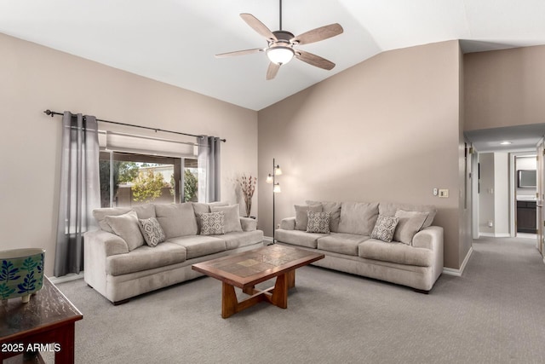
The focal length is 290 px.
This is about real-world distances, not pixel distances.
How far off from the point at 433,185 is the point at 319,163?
2000 mm

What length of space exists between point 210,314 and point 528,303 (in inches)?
132

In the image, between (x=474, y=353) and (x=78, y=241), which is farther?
(x=78, y=241)

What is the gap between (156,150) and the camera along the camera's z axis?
187 inches

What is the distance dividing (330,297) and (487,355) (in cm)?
143

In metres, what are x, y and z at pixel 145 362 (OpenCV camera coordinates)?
(-0.92, 1.30, 2.07)

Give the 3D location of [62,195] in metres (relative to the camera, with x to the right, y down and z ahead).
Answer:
(-2.66, 0.17, 3.66)

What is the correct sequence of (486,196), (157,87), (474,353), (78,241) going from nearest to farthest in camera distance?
(474,353), (78,241), (157,87), (486,196)

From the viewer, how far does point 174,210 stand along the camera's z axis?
4367mm

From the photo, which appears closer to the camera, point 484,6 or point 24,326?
point 24,326

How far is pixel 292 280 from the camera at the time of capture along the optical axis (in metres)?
3.51

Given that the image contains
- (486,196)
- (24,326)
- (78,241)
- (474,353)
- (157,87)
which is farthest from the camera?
(486,196)

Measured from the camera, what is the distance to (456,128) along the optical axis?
4.01 m

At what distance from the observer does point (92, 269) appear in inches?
134

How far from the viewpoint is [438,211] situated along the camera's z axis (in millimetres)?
4188

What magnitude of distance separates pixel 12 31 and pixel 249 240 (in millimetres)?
3973

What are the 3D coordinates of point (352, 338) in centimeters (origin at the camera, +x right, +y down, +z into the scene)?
(67, 129, 239)

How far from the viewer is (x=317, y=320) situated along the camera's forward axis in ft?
8.86

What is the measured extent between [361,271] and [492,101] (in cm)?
328

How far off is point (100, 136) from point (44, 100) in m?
0.75

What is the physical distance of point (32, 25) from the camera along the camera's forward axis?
3.23m

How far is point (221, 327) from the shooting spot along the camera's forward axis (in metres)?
2.57

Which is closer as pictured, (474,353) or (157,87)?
(474,353)
